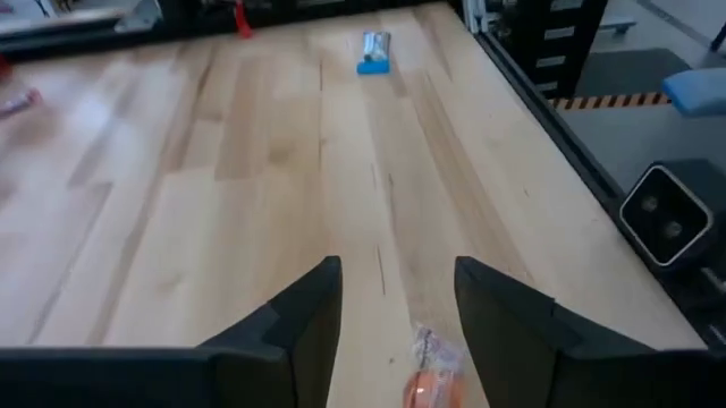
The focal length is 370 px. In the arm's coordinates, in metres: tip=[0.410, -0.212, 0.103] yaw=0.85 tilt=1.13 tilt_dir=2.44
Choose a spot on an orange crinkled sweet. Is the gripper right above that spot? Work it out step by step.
Orange crinkled sweet: pixel (429, 383)
Where the gripper would land: (398, 389)
Offset right in the picture ≈ 0.015 m
Offset up in the picture ≈ 0.003 m
Picture right, in the arm's axes = (cos(yaw), sin(yaw)) = (cos(0.85), sin(0.85)) = (0.660, 0.751)
Picture up, in the arm's axes = (-sin(yaw), cos(yaw)) = (-0.751, 0.660)
Move = offset right × picture right + offset up × picture up = 0.015 × (0.660, 0.751) + 0.003 × (-0.751, 0.660) = (0.008, 0.013) m
Target = tip + move = (0.410, -0.212) + (0.008, 0.013) = (0.418, -0.199) m
Length of the move = √(0.008² + 0.013²) = 0.015 m
Lined up (within 0.02 m)? 0.015 < 0.02, so yes
